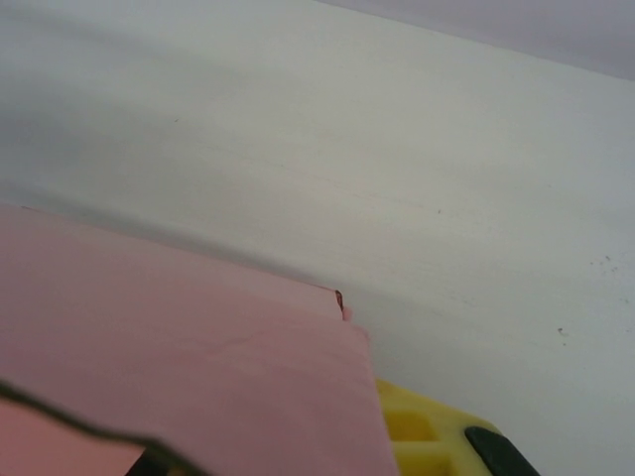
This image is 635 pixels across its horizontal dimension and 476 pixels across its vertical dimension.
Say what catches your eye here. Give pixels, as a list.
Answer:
- pink card (180,338)

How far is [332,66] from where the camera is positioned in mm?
340

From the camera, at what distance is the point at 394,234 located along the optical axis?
0.232m

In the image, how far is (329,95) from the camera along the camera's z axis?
12.29 inches

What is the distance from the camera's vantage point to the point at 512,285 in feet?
0.721

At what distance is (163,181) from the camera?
0.235m

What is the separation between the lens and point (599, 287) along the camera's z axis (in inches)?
8.93

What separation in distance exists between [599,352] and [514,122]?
0.199 meters

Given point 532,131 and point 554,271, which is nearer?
point 554,271

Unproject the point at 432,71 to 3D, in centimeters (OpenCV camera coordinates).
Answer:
(10.4, -15.3, 35.6)

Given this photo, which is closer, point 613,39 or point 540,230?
point 540,230

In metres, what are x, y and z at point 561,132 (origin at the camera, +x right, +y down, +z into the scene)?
(0.203, -0.089, 0.322)

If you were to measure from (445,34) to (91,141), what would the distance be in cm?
36.2

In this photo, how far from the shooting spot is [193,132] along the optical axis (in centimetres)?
26.5

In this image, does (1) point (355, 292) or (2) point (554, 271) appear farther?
(2) point (554, 271)

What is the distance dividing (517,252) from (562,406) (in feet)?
0.294

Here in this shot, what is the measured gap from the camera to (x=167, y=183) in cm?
23.4

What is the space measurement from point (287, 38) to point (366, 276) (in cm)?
26.3
